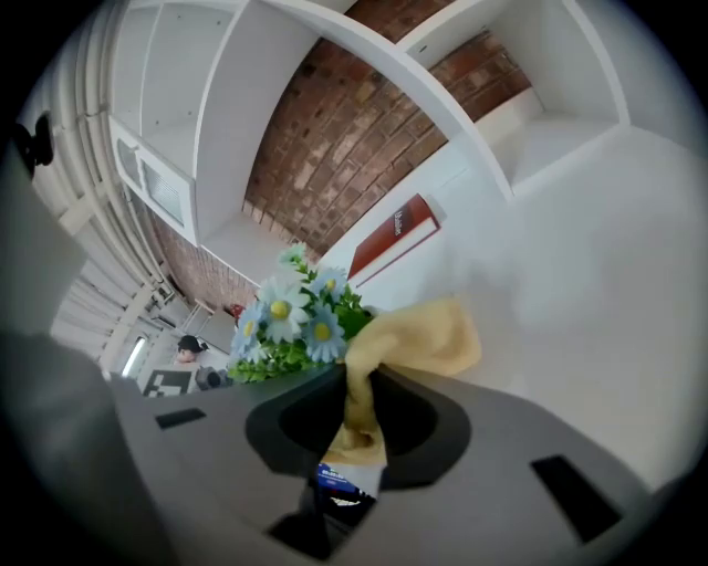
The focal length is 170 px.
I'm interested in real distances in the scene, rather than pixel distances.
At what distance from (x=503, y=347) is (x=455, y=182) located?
0.396 m

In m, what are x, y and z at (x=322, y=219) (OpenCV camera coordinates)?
(-0.153, -0.262, 0.667)

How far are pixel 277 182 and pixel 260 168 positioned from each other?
9.3 cm

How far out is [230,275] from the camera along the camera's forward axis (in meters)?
1.267

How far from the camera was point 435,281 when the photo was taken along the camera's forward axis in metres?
0.237

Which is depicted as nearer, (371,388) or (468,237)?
(371,388)

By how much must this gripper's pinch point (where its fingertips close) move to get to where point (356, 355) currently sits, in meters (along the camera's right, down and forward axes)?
(0.005, -0.007, -0.007)

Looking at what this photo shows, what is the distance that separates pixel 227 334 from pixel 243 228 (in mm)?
2057

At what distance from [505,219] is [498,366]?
0.196 m

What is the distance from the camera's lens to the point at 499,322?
0.438 ft

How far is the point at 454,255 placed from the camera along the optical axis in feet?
0.764

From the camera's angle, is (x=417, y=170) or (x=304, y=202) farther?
(x=304, y=202)

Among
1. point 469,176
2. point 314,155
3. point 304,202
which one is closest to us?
point 469,176

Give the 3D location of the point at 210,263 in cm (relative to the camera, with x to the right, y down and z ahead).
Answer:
(-132.8, -16.5, 120.6)

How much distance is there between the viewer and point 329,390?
79 mm

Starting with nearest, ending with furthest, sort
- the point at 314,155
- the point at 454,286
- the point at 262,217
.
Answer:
the point at 454,286
the point at 314,155
the point at 262,217

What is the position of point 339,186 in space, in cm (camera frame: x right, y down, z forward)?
(-7.1, -34.1, 54.5)

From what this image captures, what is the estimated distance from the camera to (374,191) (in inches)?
20.99

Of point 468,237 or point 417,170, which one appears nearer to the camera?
point 468,237

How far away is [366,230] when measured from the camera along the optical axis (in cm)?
57.1

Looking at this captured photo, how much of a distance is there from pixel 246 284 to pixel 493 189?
1657 mm

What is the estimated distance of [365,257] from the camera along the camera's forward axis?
0.423m

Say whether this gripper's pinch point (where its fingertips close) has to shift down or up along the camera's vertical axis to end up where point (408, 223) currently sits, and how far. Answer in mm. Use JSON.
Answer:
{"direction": "up", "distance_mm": 175}

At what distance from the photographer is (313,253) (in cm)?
83.7

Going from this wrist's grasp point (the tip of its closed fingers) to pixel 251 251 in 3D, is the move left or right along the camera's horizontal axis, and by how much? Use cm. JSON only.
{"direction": "left", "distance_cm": 43.0}

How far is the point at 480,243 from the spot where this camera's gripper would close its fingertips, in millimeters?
227

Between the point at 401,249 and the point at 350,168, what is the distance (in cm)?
36.1
